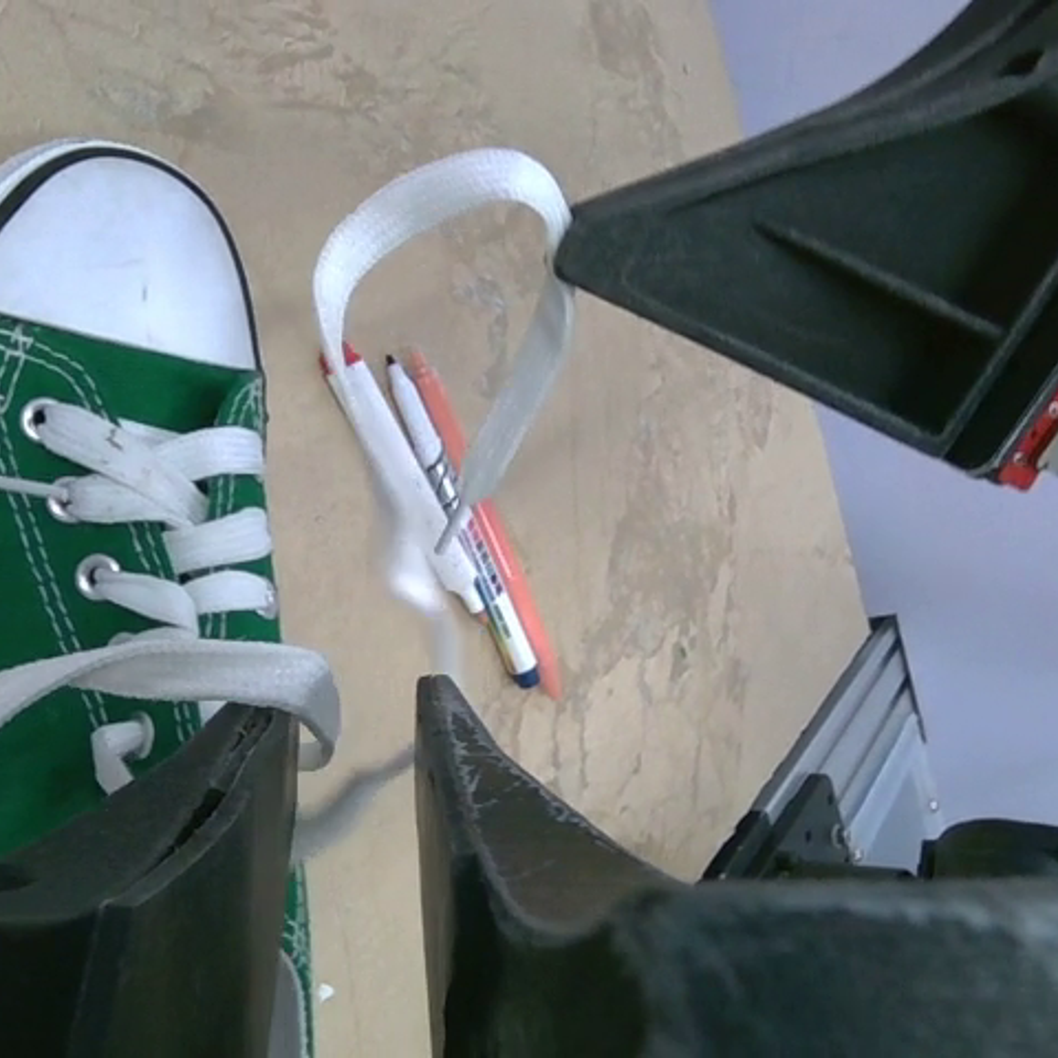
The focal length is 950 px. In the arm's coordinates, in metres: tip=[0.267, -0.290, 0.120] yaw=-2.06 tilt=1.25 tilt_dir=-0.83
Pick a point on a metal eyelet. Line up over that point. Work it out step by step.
Metal eyelet: at (95, 563)
Spot straight below the gripper: (150, 719)
Offset right in the image ~ -0.011 m
Offset up in the image ~ 0.031 m
Image right, in the arm's axes = (cos(yaw), sin(yaw)) = (cos(-2.06), sin(-2.06)) = (-0.470, -0.883)
Image up, in the arm's axes = (-sin(yaw), cos(yaw)) = (0.883, -0.470)
Move = offset right * image right + offset up * image up = -0.011 * (-0.470, -0.883) + 0.031 * (0.883, -0.470) = (0.033, -0.005) m
Target = tip + move = (0.267, -0.290) + (0.033, -0.005) = (0.300, -0.295) m
Distance to move = sqrt(0.033**2 + (-0.005)**2) = 0.033 m
Already lined up (within 0.02 m)? 0.033 >= 0.02, so no
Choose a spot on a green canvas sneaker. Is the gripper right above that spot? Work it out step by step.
Green canvas sneaker: at (49, 450)
Spot straight below the gripper: (150, 719)
Offset right in the image ~ -0.023 m
Offset up in the image ~ 0.054 m
Image right, in the arm's axes = (cos(yaw), sin(yaw)) = (cos(-2.06), sin(-2.06)) = (-0.470, -0.883)
Image up, in the arm's axes = (-sin(yaw), cos(yaw)) = (0.883, -0.470)
Move = offset right * image right + offset up * image up = -0.023 * (-0.470, -0.883) + 0.054 * (0.883, -0.470) = (0.058, -0.005) m
Target = tip + move = (0.267, -0.290) + (0.058, -0.005) = (0.325, -0.295) m
Distance to move = sqrt(0.058**2 + (-0.005)**2) = 0.058 m
Lined up (within 0.02 m)? 0.058 >= 0.02, so no
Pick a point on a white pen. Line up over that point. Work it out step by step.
White pen: at (380, 439)
Spot straight below the gripper: (150, 719)
Offset right in the image ~ 0.100 m
Offset up in the image ~ 0.100 m
Image right, in the arm's axes = (cos(yaw), sin(yaw)) = (cos(-2.06), sin(-2.06)) = (-0.470, -0.883)
Image up, in the arm's axes = (-sin(yaw), cos(yaw)) = (0.883, -0.470)
Move = offset right * image right + offset up * image up = 0.100 * (-0.470, -0.883) + 0.100 * (0.883, -0.470) = (0.041, -0.135) m
Target = tip + move = (0.267, -0.290) + (0.041, -0.135) = (0.308, -0.425) m
Distance to move = sqrt(0.041**2 + (-0.135)**2) = 0.141 m
Already lined up (within 0.02 m)? 0.141 >= 0.02, so no
